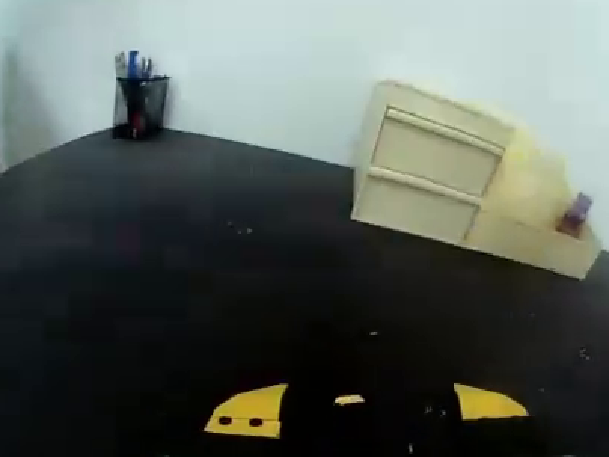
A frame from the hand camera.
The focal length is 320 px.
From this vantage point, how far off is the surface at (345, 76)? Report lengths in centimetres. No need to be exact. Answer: Approx. 46 cm
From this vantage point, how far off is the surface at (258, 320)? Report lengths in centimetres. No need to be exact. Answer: Approx. 18 cm
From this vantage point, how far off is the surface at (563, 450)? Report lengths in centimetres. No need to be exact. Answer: Approx. 10 cm
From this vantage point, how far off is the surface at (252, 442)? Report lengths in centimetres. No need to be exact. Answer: Approx. 7 cm
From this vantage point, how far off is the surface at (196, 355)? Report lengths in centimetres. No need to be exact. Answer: Approx. 15 cm
